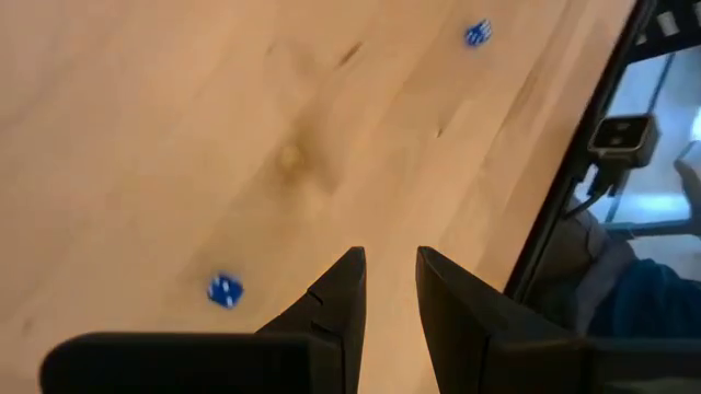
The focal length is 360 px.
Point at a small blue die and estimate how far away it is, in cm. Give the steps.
Location: (225, 290)
Edge pixels: (212, 282), (237, 299)
Size in pixels = √((237 - 212)² + (299 - 282)²) = 30 px
Physical size ≈ 1.6 cm
Distance = focal length · physical size / size in pixels = 360 · 1.6 / 30 = 19.2 cm
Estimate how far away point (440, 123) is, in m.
0.26
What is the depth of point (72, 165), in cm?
15.0
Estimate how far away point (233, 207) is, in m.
0.19
